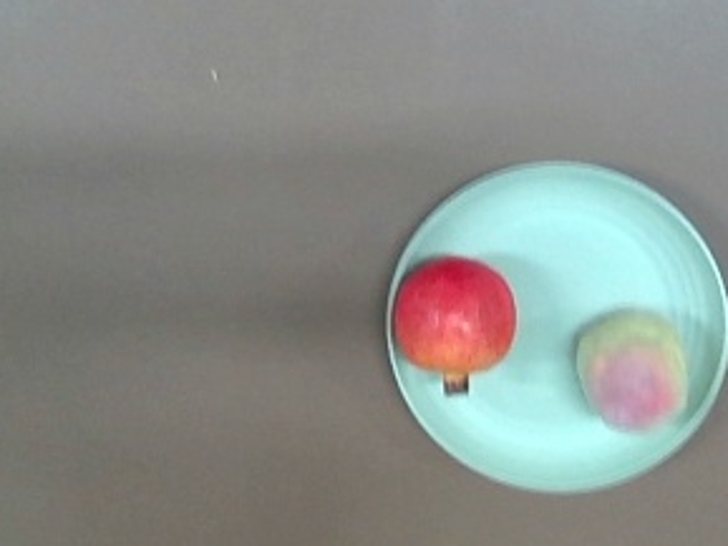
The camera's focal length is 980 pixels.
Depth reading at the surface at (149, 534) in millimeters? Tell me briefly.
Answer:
Around 754 millimetres.
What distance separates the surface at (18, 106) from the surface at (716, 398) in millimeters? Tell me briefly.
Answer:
Just about 517 millimetres.
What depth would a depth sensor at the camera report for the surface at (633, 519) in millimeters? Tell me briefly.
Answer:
Roughly 681 millimetres from the viewpoint.
